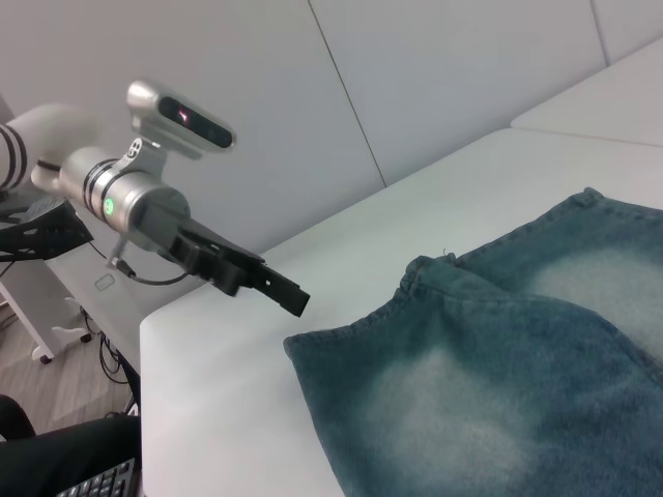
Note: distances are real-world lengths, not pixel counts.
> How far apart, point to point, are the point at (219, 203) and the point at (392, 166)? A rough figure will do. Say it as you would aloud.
twenty-five centimetres
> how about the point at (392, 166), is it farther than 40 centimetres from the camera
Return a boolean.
true
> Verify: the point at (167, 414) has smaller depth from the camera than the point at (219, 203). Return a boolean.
true
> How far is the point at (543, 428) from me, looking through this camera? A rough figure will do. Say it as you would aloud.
thirty-seven centimetres
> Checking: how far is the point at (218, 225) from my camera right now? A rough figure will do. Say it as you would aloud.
eighty-six centimetres
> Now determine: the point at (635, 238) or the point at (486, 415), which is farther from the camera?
the point at (635, 238)
